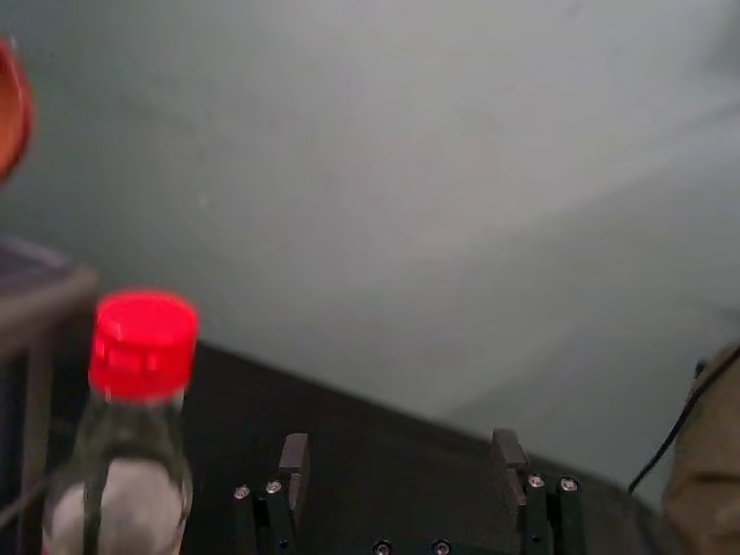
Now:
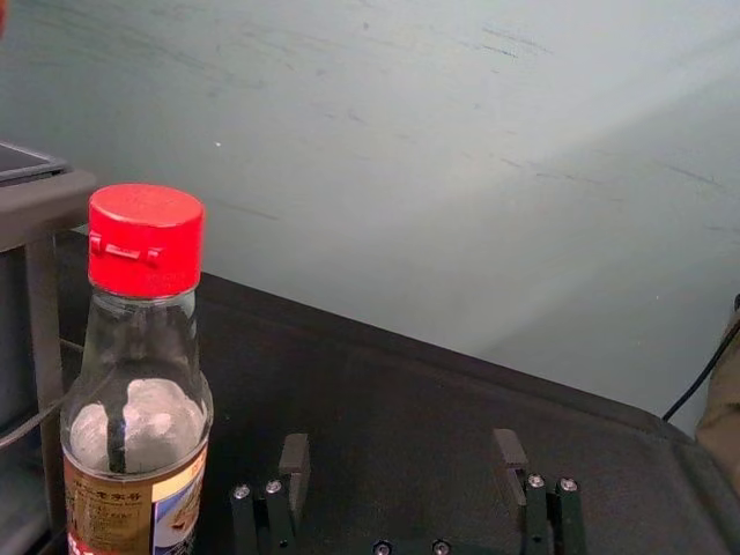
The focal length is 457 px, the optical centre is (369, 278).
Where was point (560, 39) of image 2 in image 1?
[528, 124]
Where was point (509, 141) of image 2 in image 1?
[482, 212]
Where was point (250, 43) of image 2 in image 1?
[240, 111]
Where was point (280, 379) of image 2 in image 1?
[254, 449]
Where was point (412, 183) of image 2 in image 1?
[390, 247]
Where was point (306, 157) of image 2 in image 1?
[289, 218]
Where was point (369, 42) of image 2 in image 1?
[353, 116]
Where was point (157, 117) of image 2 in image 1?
[145, 173]
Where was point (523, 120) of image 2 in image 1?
[495, 194]
